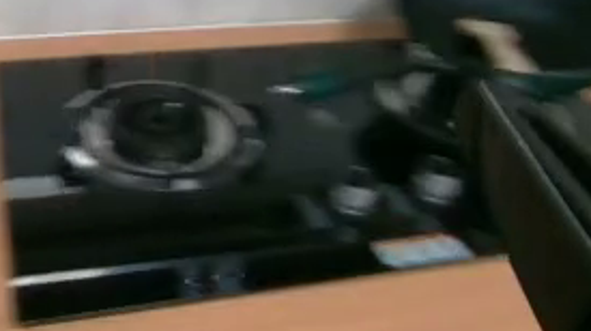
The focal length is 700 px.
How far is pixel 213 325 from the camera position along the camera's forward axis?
572 millimetres

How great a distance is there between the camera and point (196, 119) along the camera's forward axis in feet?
2.57

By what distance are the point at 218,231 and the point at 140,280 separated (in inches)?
3.78

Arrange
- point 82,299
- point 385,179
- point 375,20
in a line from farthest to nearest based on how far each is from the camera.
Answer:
point 375,20 → point 385,179 → point 82,299

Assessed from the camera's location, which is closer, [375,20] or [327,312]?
[327,312]

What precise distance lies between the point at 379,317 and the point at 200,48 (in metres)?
0.48

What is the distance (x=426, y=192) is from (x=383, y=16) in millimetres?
458

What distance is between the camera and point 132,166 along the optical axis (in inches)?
27.46

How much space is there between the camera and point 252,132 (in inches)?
30.97

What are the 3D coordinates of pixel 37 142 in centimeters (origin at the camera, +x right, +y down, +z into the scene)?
(-27.2, -2.3, 70.7)

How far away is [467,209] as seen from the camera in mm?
739

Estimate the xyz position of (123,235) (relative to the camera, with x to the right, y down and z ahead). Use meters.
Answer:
(-0.156, 0.064, 0.625)

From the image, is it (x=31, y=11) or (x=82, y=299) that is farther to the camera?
(x=31, y=11)

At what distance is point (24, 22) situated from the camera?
0.90m

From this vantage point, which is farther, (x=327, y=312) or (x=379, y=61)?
(x=379, y=61)

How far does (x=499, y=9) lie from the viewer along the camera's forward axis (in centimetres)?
91.3

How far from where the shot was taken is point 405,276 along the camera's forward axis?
2.169 ft

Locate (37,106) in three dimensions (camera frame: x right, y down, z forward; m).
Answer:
(-0.294, -0.067, 0.762)

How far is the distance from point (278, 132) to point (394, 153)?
12.7cm

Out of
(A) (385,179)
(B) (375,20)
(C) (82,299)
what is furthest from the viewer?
(B) (375,20)

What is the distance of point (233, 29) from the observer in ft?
3.38

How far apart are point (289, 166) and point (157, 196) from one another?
0.15 metres

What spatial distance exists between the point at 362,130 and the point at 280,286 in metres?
0.27
